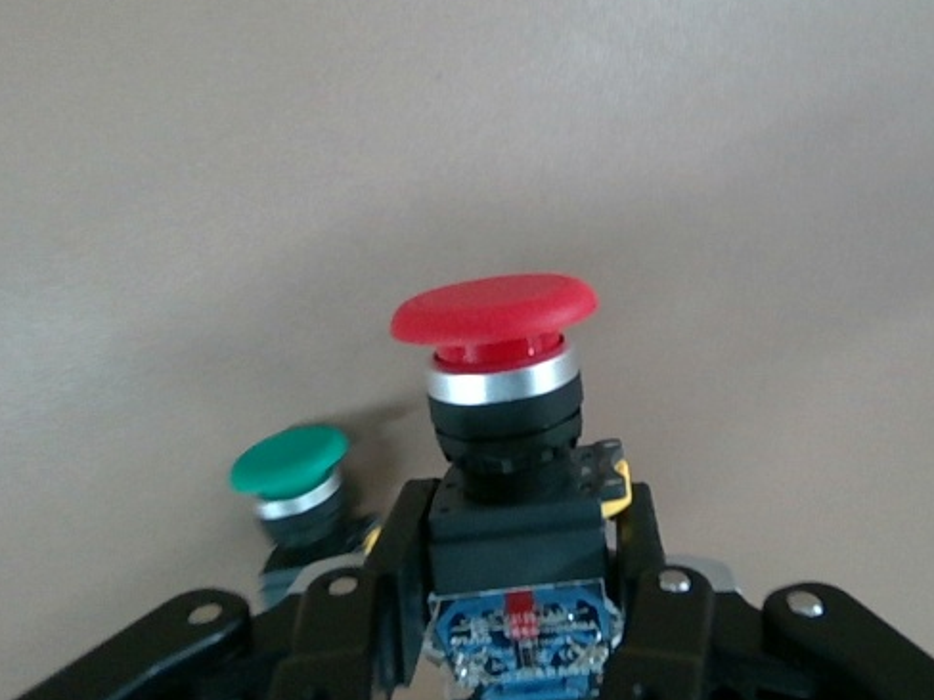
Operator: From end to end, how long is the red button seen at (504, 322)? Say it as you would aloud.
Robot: Thirty-nine millimetres
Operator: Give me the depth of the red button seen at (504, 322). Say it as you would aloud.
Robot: One hundred thirty-five millimetres
